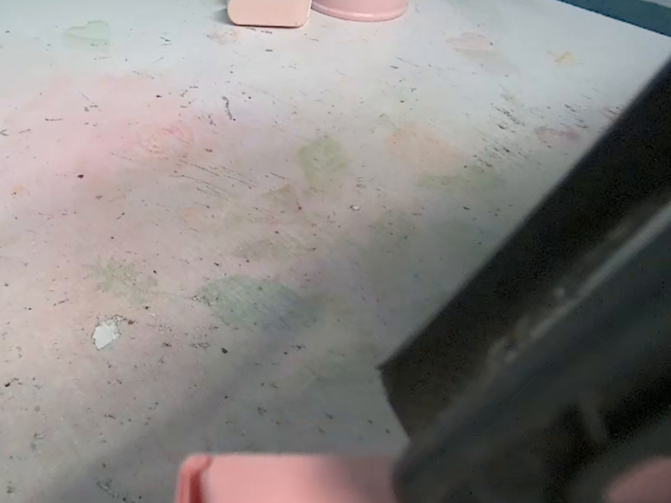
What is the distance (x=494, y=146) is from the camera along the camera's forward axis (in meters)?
0.362

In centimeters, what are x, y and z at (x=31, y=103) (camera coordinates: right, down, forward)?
(-19.0, -8.9, 29.6)

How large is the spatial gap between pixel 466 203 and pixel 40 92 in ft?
0.872

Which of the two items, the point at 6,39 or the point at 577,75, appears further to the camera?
the point at 577,75

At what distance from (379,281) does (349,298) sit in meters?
0.019

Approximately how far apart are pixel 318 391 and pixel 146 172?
0.154 metres

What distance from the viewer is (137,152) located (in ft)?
0.924

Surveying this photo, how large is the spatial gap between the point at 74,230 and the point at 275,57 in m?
0.230

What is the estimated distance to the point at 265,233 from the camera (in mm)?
255

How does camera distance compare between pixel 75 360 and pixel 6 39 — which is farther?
pixel 6 39

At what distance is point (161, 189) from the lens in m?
0.262

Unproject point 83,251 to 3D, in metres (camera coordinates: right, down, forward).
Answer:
(-0.116, -0.001, 0.216)

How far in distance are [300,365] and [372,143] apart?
172 mm

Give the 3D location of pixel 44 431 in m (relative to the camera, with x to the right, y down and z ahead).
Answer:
(-0.099, 0.057, 0.150)

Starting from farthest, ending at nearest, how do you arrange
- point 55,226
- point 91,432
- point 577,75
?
point 577,75 > point 55,226 > point 91,432

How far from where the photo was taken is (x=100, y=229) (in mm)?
230

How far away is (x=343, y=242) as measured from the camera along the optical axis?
262 mm

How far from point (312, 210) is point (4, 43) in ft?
0.888

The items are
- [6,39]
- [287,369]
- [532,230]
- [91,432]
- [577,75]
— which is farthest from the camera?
[577,75]

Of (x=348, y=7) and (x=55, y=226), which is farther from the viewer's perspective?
(x=348, y=7)

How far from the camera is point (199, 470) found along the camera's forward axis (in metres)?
0.057

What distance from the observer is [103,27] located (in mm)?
394

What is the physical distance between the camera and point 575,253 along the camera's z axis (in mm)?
74
